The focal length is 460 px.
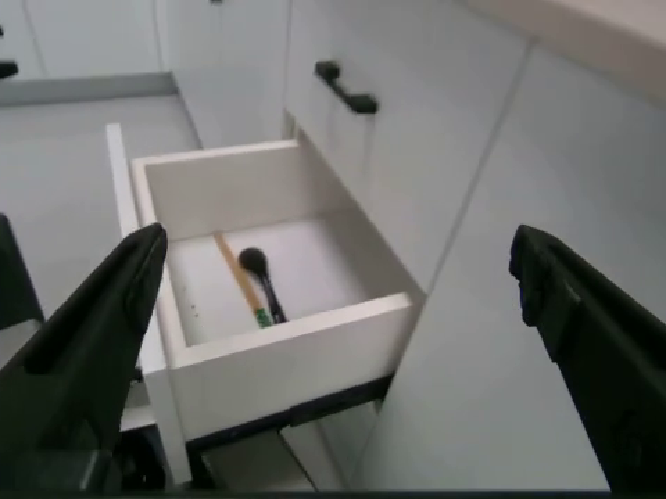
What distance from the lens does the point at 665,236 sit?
0.21m

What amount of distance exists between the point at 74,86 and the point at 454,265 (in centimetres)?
179.4

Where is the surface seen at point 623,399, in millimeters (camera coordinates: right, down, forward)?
(51, 27, 82)

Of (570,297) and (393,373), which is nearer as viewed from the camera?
(570,297)

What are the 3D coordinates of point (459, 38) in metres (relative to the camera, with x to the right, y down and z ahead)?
(0.083, -0.139, 0.300)

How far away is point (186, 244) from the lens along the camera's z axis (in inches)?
26.57

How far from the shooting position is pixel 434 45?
0.32m

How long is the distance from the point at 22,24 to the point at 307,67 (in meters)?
1.47

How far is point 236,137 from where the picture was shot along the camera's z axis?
3.370 feet

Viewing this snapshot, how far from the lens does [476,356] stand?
357 mm

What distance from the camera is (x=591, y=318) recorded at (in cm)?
9.1

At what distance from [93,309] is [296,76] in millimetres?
562

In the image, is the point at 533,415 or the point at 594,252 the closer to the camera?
the point at 594,252

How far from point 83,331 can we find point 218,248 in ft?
1.98

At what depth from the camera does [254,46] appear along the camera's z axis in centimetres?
76.0

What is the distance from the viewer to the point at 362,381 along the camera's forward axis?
0.50m

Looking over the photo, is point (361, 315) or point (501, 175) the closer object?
point (501, 175)

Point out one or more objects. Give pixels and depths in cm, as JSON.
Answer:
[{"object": "spoon", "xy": [260, 272], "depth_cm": 62.5}]
